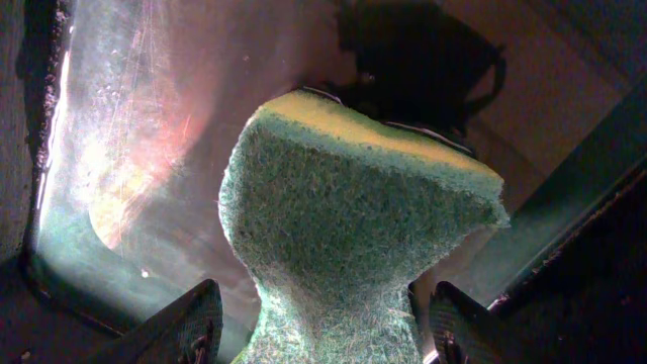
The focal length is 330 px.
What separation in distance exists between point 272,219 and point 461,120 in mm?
61

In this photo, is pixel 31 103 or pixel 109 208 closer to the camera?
pixel 31 103

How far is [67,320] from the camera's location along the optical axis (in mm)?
146

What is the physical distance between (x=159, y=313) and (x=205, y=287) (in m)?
0.016

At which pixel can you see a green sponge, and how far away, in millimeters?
[353, 202], 73 millimeters

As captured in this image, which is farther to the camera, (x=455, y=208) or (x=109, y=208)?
(x=109, y=208)

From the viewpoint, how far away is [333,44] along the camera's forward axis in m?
0.093

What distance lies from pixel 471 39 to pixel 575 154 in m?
0.045

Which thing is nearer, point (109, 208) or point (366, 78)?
point (366, 78)

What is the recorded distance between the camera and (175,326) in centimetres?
6.9

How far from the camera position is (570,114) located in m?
0.091

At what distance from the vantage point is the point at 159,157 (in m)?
0.116

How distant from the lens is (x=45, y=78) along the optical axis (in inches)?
4.22

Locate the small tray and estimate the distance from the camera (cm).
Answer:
(132, 152), 11.6 cm

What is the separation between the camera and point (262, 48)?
9.6 cm

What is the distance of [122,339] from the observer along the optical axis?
6.1 centimetres

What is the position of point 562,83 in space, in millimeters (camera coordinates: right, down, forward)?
(64, -27, 88)

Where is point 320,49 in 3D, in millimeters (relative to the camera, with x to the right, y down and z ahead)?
(-2, -38, 94)

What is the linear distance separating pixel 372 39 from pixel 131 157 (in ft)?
0.302
